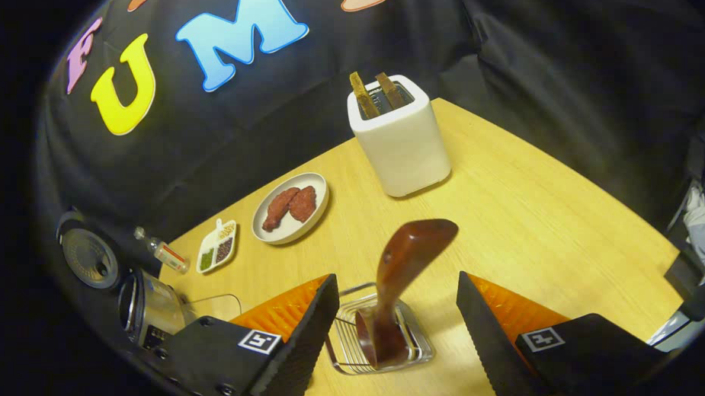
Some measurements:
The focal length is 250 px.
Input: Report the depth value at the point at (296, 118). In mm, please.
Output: 691mm.
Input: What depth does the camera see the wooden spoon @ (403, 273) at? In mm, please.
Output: 116mm.
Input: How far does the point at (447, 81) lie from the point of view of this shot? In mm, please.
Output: 674mm.
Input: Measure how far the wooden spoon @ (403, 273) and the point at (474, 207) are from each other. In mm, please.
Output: 250mm.
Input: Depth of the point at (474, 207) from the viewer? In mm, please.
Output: 316mm.
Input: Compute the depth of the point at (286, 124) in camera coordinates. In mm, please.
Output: 695mm.
